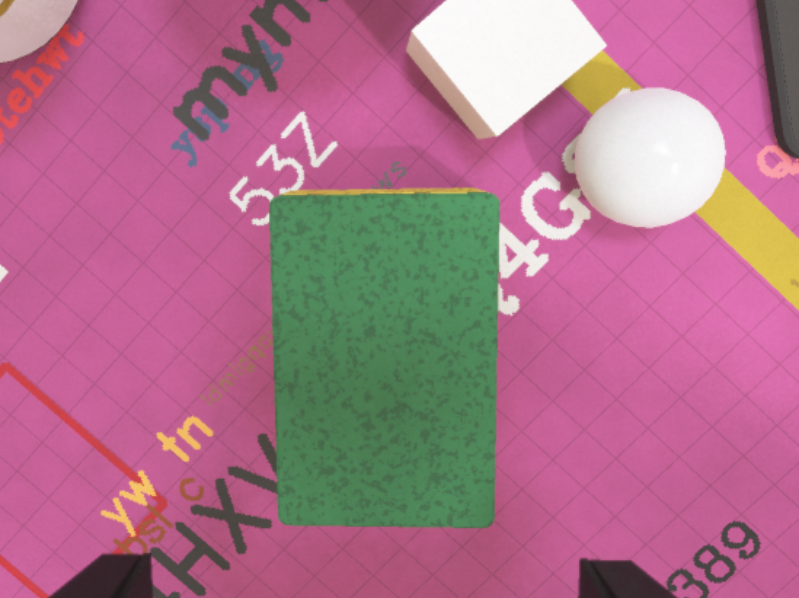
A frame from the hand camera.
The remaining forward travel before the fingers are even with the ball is 9 cm.
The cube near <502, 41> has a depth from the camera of 20 cm.
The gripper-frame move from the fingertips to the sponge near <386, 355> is 1 cm right, 2 cm up and 10 cm forward.
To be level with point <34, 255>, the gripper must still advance 14 cm.
